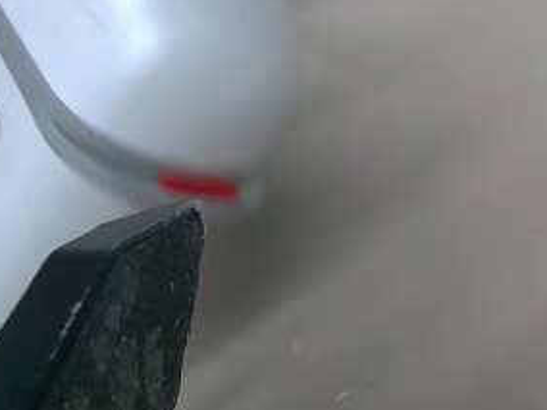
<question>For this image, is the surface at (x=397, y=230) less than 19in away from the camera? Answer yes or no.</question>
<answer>yes</answer>
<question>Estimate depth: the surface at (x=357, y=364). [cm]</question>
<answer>Somewhere near 22.6cm.</answer>
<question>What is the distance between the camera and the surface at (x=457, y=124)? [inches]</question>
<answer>Somewhere near 10.9in.</answer>
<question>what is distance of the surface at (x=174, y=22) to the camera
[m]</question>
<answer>I'd estimate 0.115m.</answer>
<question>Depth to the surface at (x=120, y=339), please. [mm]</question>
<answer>Roughly 76mm from the viewpoint.</answer>
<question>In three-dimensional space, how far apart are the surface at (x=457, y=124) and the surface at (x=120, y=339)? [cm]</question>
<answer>roughly 22.3cm</answer>
